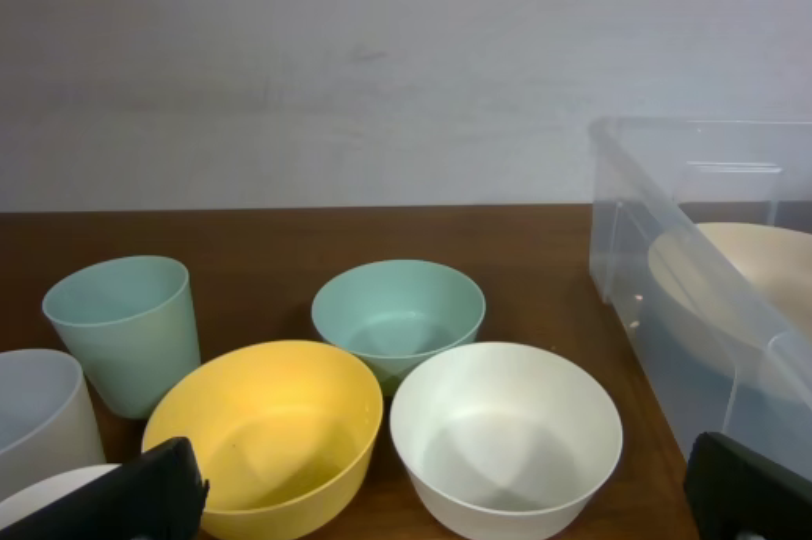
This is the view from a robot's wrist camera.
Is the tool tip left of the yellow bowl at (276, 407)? no
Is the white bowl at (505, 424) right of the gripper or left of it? right
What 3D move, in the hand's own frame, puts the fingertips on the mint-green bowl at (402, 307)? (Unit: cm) left by 3.9 centimeters / down by 12.9 centimeters / forward by 29.4 centimeters
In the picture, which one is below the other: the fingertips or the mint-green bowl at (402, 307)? the fingertips
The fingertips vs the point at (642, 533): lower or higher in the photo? higher
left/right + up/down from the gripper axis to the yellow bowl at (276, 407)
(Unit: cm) left by 10.9 centimeters / down by 14.0 centimeters
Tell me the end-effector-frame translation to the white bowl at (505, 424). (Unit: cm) right by 3.5 centimeters / down by 14.7 centimeters / forward by 17.6 centimeters
